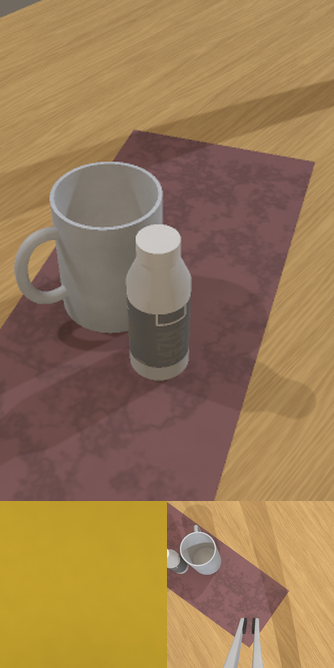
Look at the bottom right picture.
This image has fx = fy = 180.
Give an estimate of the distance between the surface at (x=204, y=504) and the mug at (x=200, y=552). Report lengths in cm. approx 15.1 centimeters
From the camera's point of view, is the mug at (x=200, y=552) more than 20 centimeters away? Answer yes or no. Yes
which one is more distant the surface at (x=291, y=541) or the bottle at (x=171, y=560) The more distant is the surface at (x=291, y=541).
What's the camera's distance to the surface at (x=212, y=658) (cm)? That's 49.2 centimeters.
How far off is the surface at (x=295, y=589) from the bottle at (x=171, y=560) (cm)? About 34.6 centimeters.
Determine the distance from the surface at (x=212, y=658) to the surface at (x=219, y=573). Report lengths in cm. Close to 24.2 centimeters.
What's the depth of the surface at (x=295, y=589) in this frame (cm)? About 52.9 centimeters.
